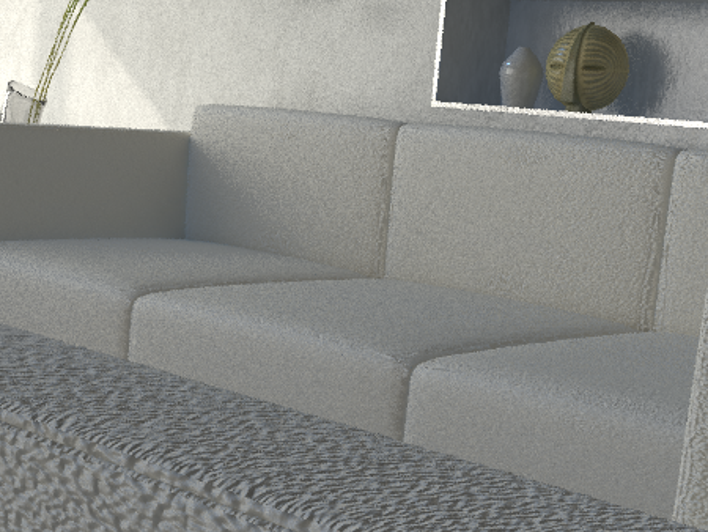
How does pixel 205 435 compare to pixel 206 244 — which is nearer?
pixel 205 435

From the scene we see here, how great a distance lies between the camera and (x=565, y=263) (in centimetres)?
236

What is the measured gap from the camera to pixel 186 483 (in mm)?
334

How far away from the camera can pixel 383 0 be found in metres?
2.92

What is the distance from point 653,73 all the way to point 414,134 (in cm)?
52

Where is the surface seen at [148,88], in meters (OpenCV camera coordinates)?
(-0.50, -0.43, 3.42)

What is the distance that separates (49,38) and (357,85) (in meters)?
1.09

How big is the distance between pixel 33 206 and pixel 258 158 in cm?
46

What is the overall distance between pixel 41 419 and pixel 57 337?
1.97m

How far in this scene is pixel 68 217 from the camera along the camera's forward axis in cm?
277

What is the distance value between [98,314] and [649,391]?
0.95 metres

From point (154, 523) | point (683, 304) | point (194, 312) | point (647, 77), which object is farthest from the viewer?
point (647, 77)

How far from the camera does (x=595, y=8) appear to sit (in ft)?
9.30

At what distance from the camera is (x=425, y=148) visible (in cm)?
255

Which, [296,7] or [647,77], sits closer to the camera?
[647,77]

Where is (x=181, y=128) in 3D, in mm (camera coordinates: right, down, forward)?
(-412, -327, 3340)

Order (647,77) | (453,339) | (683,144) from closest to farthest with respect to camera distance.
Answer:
1. (453,339)
2. (683,144)
3. (647,77)

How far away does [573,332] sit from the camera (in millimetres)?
2130

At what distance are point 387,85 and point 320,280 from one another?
0.64 metres

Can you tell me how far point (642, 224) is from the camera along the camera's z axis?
2264 mm

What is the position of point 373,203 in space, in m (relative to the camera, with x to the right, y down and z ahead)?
(0.04, -0.12, 2.64)

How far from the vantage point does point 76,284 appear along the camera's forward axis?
227 cm

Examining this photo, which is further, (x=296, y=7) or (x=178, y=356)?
(x=296, y=7)
